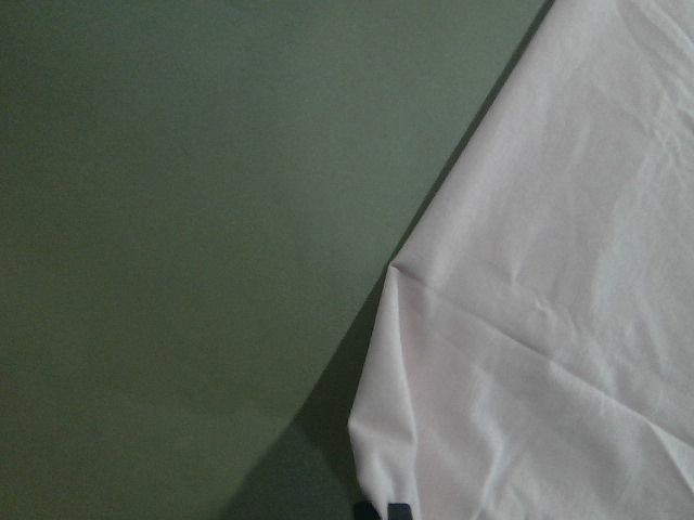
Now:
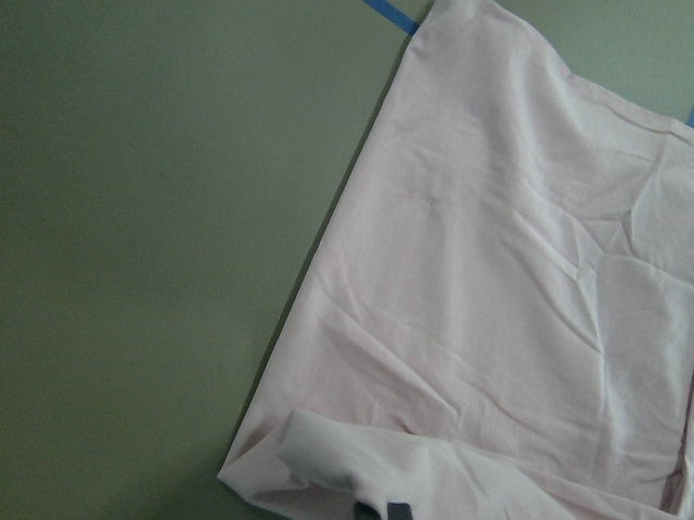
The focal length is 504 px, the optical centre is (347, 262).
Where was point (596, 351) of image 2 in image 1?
out of view
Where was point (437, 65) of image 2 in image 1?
out of view
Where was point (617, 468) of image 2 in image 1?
out of view
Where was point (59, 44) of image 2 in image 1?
out of view
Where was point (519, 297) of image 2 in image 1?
out of view
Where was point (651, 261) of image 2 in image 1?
out of view
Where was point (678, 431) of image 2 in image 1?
out of view
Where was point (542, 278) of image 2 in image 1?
out of view
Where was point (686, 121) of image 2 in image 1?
out of view
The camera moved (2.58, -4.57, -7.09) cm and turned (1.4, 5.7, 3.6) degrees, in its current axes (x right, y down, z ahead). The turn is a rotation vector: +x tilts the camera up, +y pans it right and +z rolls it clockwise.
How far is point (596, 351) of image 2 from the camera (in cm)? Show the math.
In image 1: out of view, so can't triangulate
Estimated depth ≈ 31.5 cm
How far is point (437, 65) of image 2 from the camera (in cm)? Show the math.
In image 1: out of view, so can't triangulate
Estimated depth ≈ 31.9 cm
